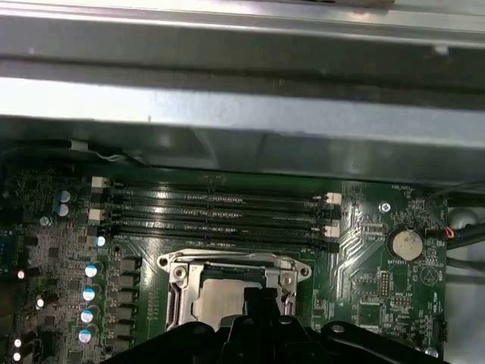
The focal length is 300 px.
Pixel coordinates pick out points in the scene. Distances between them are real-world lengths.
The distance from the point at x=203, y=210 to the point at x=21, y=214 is 0.123m.
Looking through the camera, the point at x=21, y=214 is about 0.200m away.
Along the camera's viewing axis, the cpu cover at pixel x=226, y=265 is 0.198m out.
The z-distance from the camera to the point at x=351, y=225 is 0.202m.
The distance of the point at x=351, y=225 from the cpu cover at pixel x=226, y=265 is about 0.088m.
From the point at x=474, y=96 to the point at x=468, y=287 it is 0.217m.
